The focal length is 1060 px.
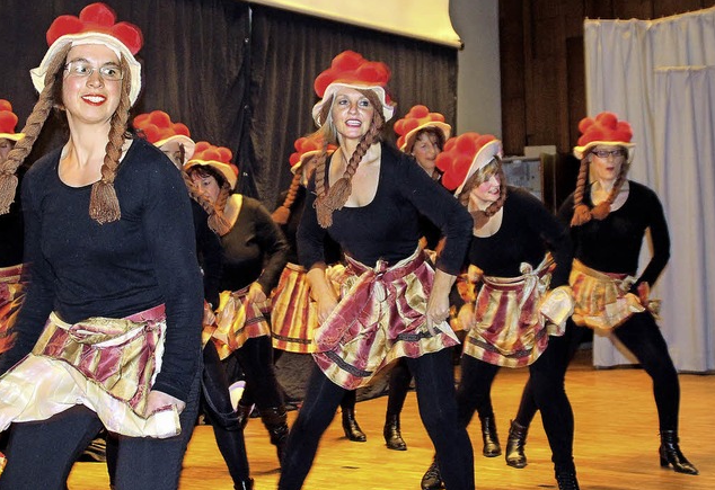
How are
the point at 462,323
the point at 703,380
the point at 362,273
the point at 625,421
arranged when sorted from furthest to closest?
the point at 703,380, the point at 625,421, the point at 462,323, the point at 362,273

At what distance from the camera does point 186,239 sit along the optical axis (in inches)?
83.4

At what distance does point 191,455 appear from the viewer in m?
5.34

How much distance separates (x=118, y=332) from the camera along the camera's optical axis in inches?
84.5

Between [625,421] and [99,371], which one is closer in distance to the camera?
[99,371]

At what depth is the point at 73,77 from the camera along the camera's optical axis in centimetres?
221

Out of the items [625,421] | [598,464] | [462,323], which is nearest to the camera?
[462,323]

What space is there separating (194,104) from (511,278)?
303 cm

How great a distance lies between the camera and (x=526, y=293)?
13.6 feet

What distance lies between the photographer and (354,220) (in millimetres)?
3209

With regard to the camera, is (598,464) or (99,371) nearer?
(99,371)

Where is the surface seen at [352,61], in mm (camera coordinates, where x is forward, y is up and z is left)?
(3287, 571, 16)

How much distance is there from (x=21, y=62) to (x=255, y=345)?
213cm

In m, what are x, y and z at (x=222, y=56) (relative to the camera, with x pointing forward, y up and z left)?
(6.74, 1.20, 0.86)

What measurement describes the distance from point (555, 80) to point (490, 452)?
5.68m

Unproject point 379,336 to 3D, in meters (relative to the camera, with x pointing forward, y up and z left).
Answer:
(3.22, -0.28, -0.07)

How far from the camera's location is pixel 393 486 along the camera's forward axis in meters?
4.44

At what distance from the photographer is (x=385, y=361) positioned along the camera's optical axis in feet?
10.5

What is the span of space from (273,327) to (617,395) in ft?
8.78

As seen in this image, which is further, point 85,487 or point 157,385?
point 85,487

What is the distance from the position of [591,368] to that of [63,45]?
716 centimetres

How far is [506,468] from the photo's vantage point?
475cm

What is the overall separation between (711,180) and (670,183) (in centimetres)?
32
